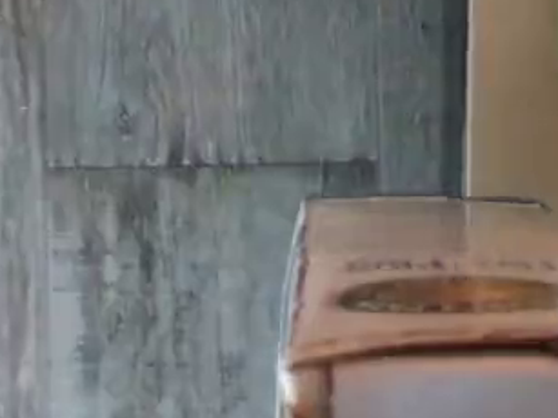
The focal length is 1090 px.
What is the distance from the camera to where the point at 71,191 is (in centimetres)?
43.4

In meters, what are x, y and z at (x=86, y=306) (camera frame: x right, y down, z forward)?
(-0.076, 0.038, 0.436)

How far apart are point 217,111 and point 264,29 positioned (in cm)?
3.7

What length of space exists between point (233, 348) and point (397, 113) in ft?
0.37

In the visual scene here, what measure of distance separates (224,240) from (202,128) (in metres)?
0.04

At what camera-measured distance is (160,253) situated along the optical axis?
1.423 ft

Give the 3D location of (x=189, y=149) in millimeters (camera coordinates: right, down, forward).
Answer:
(-35, -23, 432)

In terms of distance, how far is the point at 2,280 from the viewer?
437 mm

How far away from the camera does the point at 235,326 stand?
0.43 metres

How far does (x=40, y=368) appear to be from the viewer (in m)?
0.44

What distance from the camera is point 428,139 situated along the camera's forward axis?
428 mm

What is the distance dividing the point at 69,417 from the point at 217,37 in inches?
6.31

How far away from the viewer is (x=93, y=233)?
435mm

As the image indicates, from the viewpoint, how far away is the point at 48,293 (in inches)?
17.16

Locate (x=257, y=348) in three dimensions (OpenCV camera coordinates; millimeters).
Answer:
(-9, 55, 434)

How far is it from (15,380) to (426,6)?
8.61 inches

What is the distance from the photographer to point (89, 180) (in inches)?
17.08

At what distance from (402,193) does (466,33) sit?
6.7 cm
